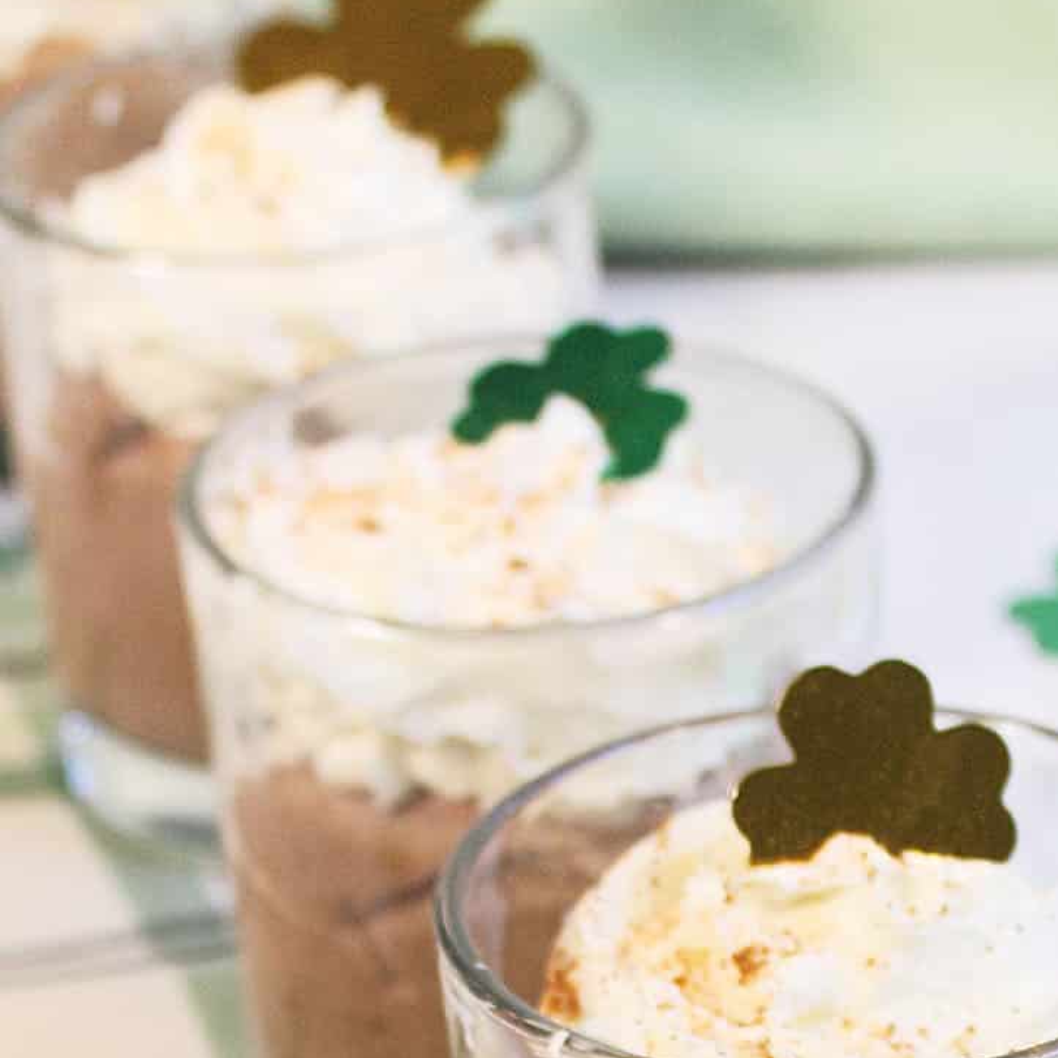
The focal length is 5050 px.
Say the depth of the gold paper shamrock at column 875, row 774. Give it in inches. Approximately 19.9 inches.
